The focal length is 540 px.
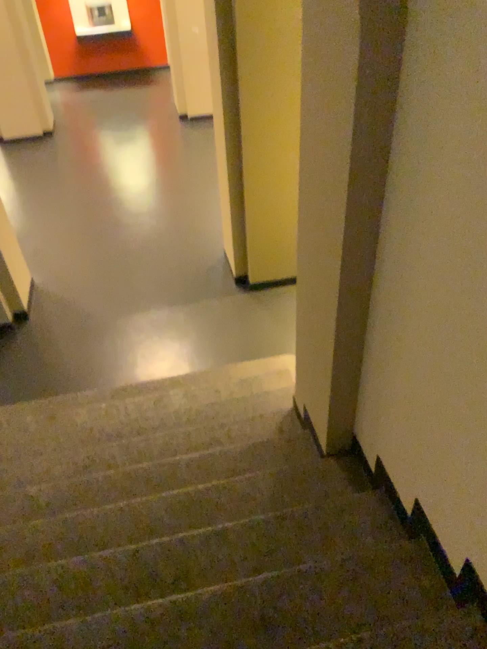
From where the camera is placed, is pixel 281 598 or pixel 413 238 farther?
pixel 281 598

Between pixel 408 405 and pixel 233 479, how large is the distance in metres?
1.05

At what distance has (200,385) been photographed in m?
3.93

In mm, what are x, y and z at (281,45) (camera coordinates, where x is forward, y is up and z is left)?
(3738, 1879, -271)

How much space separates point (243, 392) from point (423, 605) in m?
2.04

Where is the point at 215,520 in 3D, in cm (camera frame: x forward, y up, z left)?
(229, -86, 11)

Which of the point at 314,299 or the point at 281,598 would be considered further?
the point at 314,299

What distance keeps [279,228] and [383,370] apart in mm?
2890

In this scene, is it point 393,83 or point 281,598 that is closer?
point 393,83

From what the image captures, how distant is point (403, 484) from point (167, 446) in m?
1.42

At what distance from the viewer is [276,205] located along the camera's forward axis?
4.59m

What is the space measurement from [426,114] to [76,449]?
8.55 ft

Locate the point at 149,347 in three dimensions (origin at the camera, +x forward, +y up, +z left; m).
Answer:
(4.57, -0.25, 0.78)

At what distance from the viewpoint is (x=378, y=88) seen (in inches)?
60.8

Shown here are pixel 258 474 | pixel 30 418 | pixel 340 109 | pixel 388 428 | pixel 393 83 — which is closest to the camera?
pixel 393 83

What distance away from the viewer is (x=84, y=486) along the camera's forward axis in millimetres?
2709

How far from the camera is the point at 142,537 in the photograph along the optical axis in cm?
224

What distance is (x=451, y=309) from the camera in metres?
1.45

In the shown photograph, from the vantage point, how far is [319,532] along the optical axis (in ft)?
6.97

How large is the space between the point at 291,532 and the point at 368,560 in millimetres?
329

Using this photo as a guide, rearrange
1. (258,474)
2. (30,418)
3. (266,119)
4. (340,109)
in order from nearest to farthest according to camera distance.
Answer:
(340,109) < (258,474) < (30,418) < (266,119)

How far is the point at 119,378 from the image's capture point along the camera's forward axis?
13.9ft

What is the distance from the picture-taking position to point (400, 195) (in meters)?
1.65
